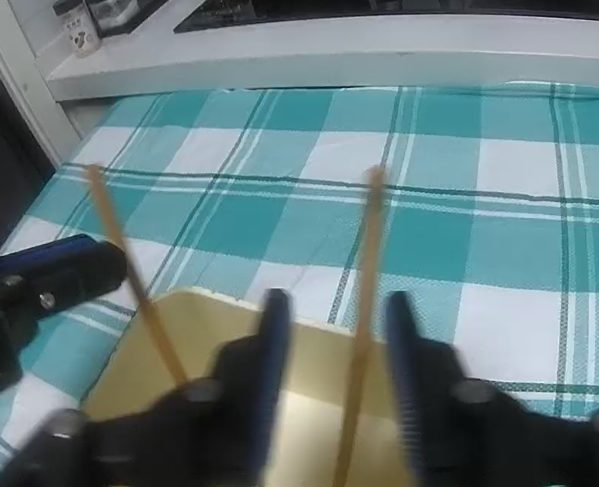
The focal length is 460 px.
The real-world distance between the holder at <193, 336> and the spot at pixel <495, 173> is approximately 29.6 cm.
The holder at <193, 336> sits 23.9 cm from the camera.
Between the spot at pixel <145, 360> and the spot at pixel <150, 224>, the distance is 25.4 cm.
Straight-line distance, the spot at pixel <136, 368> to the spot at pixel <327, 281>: 17.8 cm.
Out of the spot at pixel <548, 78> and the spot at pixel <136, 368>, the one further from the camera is the spot at pixel <548, 78>.
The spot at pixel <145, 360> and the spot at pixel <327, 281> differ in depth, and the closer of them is the spot at pixel <145, 360>.
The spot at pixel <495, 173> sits 38.4 cm from the camera.
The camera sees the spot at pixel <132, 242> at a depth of 44.4 cm.
